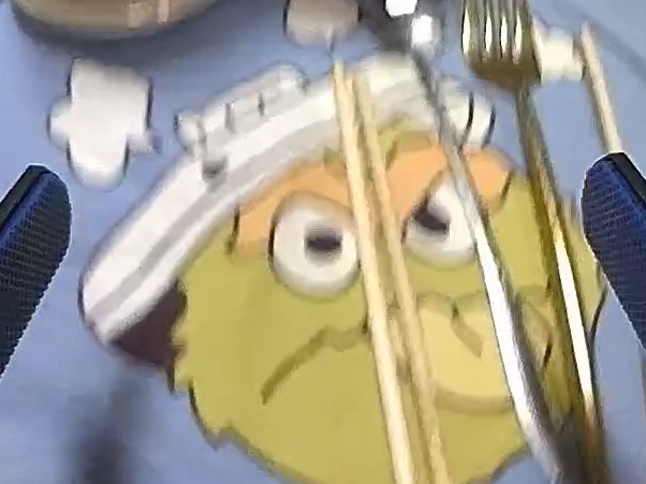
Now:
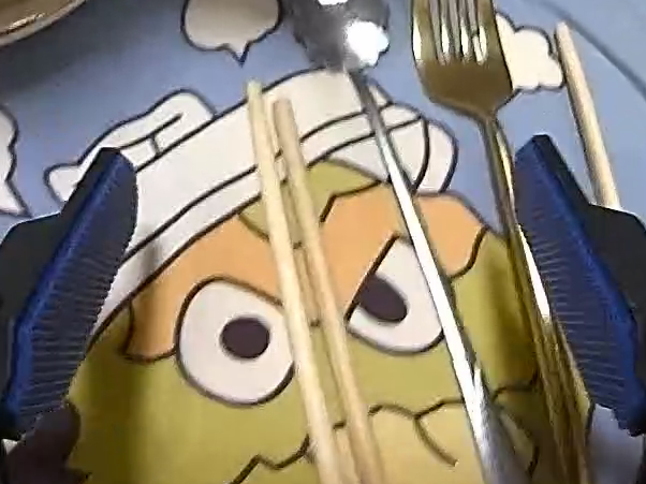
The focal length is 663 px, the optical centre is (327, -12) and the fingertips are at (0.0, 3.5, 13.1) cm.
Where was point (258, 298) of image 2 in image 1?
[334, 213]
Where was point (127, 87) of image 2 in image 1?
[239, 58]
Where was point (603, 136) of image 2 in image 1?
[614, 112]
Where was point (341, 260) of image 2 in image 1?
[401, 189]
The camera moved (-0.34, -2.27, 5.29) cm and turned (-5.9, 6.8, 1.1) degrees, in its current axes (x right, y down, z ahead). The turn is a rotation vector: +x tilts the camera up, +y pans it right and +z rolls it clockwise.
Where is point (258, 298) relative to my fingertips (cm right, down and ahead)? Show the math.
In image 1: (334, 213)
Lens distortion: too large to triangulate
Depth ≈ 13.4 cm
Right of the camera ≈ -1.5 cm
Down from the camera ≈ 6.8 cm
From the fingertips = (right, down, depth) - fingertips = (-1.5, 6.8, 13.4) - (0.0, 3.5, 13.1) = (-1.5, 3.3, 0.3) cm
Would closing now pinch that exact spot? no
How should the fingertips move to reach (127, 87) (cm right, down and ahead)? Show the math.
In image 1: (239, 58)
Lens distortion: small
Corrected for the turn = (239, 58) rotated by (5.9, -6.8, -1.1) degrees = (159, -7)
Disparity in y = -7 - 87 = -94 px
Pixels from centre = -7 - (-12) = 5 px
Depth = (focal length * move down - pixels from centre * move ahead) / disparity = (663 * (-2.27) - 5 * 5.29) / (-94) = (-1505.01 - 26.45) / (-94) = -1531.46 / (-94) = 16.3 cm
Right of the camera ≈ -5.2 cm
Down from the camera ≈ 2.6 cm
From the fingertips = (right, down, depth) - fingertips = (-5.2, 2.6, 16.3) - (0.0, 3.5, 13.1) = (-5.2, -0.9, 3.2) cm
Would closing now pinch that exact spot? no
